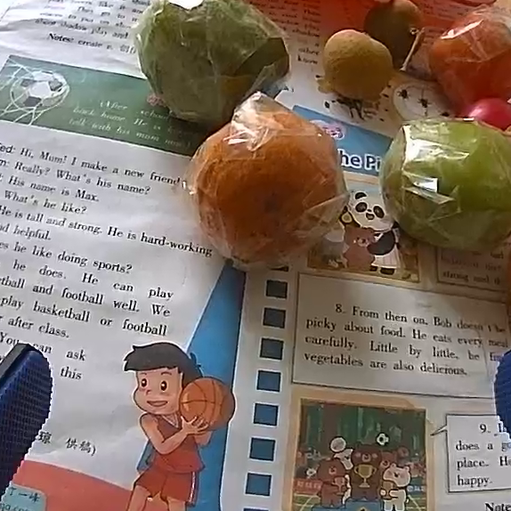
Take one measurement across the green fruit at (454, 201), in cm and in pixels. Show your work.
Real span ≈ 4.1 cm
Edge pixels: (440, 246), (480, 123)
Span in the image = √((480 - 440)² + (246 - 123)²) = 129 px
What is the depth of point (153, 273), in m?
0.159
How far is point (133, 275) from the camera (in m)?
0.157
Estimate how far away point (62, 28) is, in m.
0.207
